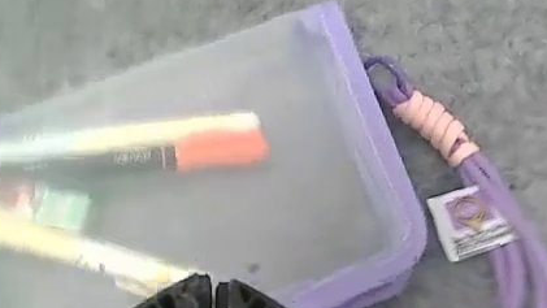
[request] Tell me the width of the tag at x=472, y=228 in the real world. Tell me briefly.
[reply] Edge to edge, the tag at x=472, y=228 spans 3.1 centimeters.
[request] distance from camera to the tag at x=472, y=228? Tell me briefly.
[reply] The depth of the tag at x=472, y=228 is 26.6 centimeters.
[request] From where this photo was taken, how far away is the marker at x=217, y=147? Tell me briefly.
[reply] The z-distance from the camera to the marker at x=217, y=147 is 27.9 centimeters.
